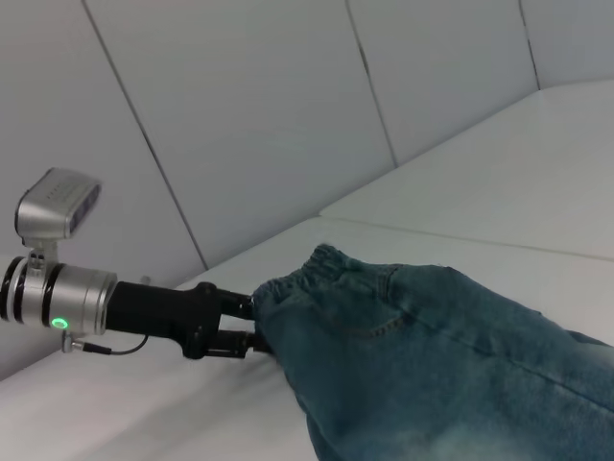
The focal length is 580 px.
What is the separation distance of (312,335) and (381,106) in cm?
60.7

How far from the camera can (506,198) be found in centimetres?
73.2

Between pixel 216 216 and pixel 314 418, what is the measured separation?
0.510 metres

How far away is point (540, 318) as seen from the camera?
16.80 inches

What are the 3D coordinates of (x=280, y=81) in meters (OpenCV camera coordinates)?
(-0.050, -0.234, 0.905)

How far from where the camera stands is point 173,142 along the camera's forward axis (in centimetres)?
83.8

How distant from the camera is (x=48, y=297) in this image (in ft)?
1.539

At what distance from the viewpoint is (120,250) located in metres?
0.829

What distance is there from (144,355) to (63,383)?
0.342 ft

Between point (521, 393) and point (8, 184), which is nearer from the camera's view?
point (521, 393)

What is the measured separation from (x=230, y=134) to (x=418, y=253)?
14.41 inches

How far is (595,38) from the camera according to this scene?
3.434 feet

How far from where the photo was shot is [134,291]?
50.2 centimetres

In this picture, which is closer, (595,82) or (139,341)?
(139,341)

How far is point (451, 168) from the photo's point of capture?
93.3cm

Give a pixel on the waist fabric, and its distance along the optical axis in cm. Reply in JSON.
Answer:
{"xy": [273, 307], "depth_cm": 53.9}

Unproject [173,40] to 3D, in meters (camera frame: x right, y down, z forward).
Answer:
(-0.195, -0.266, 0.816)

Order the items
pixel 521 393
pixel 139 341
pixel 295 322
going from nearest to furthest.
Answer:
pixel 521 393 → pixel 295 322 → pixel 139 341
